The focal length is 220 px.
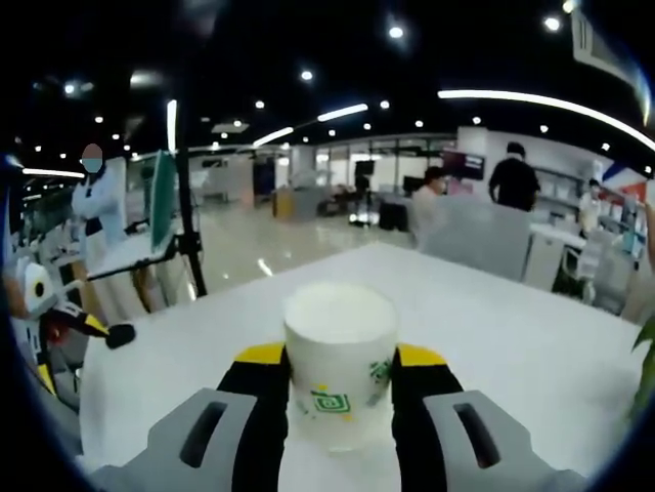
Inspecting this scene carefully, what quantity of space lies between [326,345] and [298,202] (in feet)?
17.667

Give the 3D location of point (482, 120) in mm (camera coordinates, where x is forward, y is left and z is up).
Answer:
(3297, -3132, 2796)

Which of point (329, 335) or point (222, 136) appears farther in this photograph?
point (222, 136)

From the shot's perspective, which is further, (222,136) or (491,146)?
(222,136)

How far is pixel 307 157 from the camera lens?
218.93 inches

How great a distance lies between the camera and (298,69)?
2.459 meters

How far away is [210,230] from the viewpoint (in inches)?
169.16

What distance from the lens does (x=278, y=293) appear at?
56.5cm

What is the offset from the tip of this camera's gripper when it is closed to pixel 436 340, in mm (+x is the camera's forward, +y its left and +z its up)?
(253, -188, -130)

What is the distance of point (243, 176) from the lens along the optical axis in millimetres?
5379

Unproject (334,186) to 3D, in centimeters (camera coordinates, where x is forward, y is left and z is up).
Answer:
(575.4, 10.6, 173.0)

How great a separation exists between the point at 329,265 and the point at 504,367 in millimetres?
619

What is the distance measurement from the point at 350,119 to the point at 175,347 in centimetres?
635.7

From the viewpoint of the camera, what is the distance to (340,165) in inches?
221.66

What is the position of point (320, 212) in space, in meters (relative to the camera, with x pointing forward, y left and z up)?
(5.611, 0.449, 0.960)

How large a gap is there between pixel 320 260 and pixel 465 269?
1.816ft

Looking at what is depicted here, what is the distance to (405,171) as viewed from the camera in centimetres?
525.0

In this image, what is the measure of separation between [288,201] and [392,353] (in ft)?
17.731

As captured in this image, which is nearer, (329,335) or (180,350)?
(329,335)

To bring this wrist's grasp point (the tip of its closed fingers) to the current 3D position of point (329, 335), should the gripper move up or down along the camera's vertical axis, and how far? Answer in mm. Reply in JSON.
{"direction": "up", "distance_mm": 22}

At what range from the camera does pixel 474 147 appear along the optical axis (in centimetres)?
372.1

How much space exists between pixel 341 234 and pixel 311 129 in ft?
10.766

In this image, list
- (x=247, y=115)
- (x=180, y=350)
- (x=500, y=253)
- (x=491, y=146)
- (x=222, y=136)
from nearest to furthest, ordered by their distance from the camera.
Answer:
(x=180, y=350) → (x=500, y=253) → (x=491, y=146) → (x=247, y=115) → (x=222, y=136)

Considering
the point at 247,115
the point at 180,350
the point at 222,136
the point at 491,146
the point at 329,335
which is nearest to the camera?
the point at 329,335

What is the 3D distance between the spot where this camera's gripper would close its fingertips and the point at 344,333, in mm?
54

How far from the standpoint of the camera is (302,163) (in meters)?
5.593

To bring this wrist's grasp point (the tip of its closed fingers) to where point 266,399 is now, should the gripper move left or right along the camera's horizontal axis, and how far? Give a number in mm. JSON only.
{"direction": "left", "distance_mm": 36}
